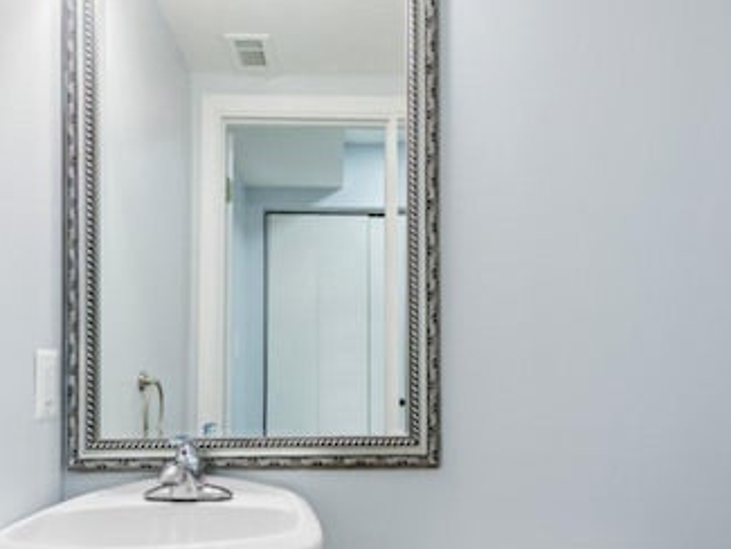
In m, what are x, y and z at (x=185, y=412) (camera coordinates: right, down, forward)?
(-0.34, 0.27, 1.33)

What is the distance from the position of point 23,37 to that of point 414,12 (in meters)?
0.69

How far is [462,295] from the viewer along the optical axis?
1.35 m

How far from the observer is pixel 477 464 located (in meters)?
1.31

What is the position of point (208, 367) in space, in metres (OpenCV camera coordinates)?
(-0.30, 0.18, 1.34)

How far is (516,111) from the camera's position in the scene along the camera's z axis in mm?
1401

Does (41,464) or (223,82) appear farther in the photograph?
(223,82)

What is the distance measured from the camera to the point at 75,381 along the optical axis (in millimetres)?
1299

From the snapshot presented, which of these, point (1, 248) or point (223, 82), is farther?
point (223, 82)

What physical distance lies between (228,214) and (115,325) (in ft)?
0.98

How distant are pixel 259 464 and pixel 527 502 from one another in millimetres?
510

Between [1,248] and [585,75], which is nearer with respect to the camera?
[1,248]

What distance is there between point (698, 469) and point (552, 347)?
1.18 feet

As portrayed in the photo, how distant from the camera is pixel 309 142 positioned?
1.40 meters

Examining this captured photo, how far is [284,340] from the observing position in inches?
52.9

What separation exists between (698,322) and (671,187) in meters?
0.26

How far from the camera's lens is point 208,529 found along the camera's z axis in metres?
1.15

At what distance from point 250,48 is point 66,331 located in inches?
25.3

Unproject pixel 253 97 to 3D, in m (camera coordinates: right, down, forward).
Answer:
(-0.22, -0.33, 1.41)

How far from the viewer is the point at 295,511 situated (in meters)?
1.12

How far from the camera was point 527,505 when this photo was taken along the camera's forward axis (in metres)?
1.30
